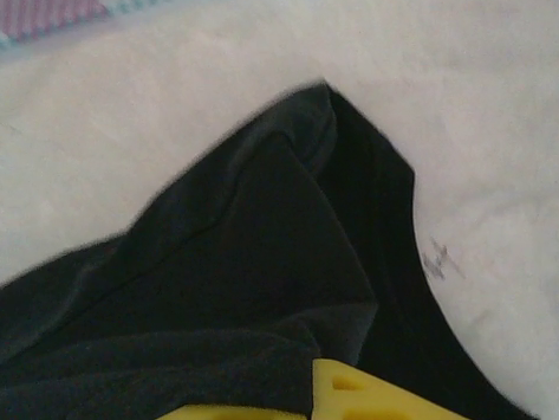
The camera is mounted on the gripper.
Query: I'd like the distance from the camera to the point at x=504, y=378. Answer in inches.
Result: 9.6
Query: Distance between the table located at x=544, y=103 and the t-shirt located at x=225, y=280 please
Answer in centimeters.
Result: 21.2
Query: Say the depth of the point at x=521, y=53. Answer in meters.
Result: 0.275
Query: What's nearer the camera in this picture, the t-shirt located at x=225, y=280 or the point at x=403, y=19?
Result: t-shirt located at x=225, y=280
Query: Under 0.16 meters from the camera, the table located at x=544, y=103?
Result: Nope
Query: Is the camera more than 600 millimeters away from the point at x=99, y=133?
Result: Nope
